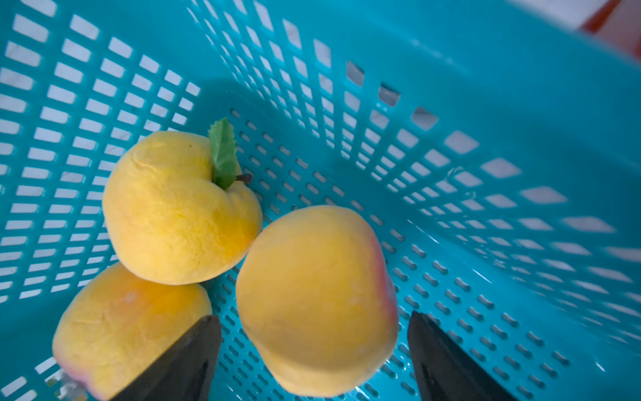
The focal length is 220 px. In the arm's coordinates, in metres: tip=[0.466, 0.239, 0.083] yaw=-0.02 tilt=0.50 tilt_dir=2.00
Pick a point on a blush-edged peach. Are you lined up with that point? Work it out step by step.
Blush-edged peach: pixel (315, 298)
Where the gripper would land: (315, 328)
Error right in the picture ≈ 0.002 m
Error up in the picture ≈ 0.015 m
Picture right, in the arm's axes = (cos(yaw), sin(yaw)) = (cos(-0.02), sin(-0.02)) = (1.000, -0.020)
Picture up, in the arm's axes = (-sin(yaw), cos(yaw)) = (0.020, 1.000)
Move = error right × picture right + error up × picture up = 0.002 × (1.000, -0.020) + 0.015 × (0.020, 1.000) = (0.002, 0.015) m
New position = tip + move = (0.466, 0.239) + (0.002, 0.015) = (0.468, 0.254) m
Distance to move = √(0.002² + 0.015²) = 0.015 m
Lined up (within 0.02 m)? 0.015 < 0.02, so yes
